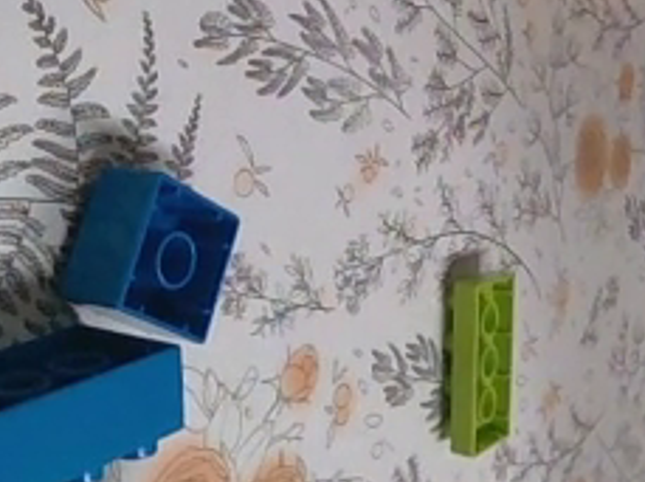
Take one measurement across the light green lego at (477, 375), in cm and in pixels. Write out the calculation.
True size ~ 6.4 cm
Endpoints: (475, 455), (481, 280)
Size in the image = sqrt((481 - 475)**2 + (455 - 280)**2) = 175 px
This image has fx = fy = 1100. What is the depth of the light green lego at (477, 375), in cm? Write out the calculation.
Distance = focal length * true size / size in the image = 1100 * 6.4 / 175 = 40.2 cm
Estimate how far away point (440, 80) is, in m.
0.388
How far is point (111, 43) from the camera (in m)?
0.258
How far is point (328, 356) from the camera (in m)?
0.340
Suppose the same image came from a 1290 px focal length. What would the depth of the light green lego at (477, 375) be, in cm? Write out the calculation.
Distance = focal length * true size / size in the image = 1290 * 6.4 / 175 = 47.2 cm
